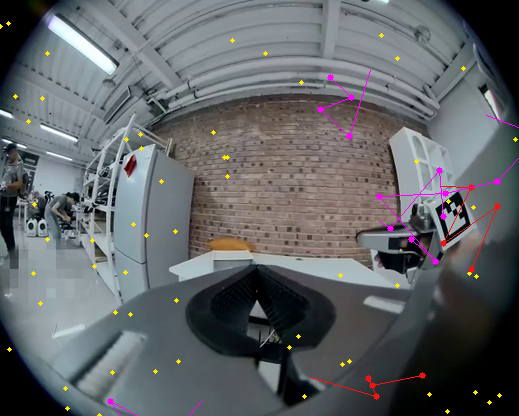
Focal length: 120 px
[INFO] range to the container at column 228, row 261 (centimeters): 68.0
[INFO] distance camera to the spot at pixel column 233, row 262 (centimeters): 68.8
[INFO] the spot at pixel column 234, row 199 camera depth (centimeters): 116.7
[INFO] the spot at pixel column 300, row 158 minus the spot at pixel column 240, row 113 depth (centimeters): -18.5
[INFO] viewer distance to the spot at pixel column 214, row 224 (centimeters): 118.4
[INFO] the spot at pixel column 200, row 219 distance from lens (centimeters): 122.1
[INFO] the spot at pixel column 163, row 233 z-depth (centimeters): 83.3
